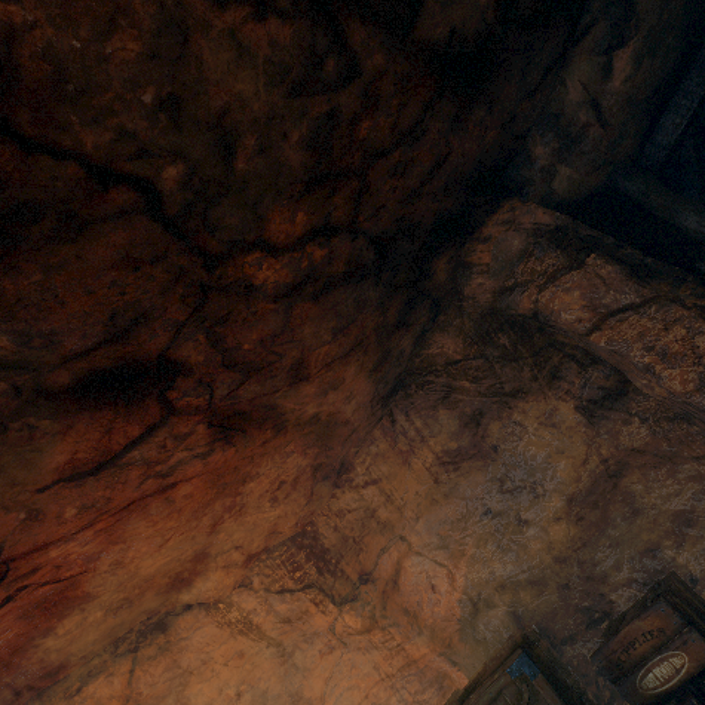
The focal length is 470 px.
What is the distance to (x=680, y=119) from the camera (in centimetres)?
472

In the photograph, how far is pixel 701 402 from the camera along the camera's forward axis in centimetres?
429

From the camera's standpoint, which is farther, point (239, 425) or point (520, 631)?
point (520, 631)

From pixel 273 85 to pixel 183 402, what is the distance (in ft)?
8.53

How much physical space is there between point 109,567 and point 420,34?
5924 mm

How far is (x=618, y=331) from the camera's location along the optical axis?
4.94 meters

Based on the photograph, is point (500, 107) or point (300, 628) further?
point (300, 628)

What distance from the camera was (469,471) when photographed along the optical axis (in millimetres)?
7569

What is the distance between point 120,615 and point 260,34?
7027mm

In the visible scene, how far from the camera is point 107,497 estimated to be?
14.2 ft

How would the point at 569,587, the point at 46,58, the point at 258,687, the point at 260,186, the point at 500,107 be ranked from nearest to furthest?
the point at 46,58, the point at 260,186, the point at 500,107, the point at 569,587, the point at 258,687

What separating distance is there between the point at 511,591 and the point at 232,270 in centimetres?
622

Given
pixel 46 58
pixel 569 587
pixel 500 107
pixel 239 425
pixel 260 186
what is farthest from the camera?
pixel 569 587

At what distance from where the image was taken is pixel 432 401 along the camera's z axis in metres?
7.05

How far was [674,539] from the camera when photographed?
227 inches

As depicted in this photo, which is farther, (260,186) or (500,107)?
(500,107)

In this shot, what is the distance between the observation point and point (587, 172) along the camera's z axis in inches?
195

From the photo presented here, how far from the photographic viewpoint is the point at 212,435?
15.4 ft

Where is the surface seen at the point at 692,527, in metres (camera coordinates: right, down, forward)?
(4.25, 2.18, 5.66)

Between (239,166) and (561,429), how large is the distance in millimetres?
5420

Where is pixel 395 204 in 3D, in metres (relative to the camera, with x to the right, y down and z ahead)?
(0.39, -1.31, 4.14)

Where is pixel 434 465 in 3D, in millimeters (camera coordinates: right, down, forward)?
(1315, 1781, 7500)

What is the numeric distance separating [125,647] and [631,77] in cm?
930
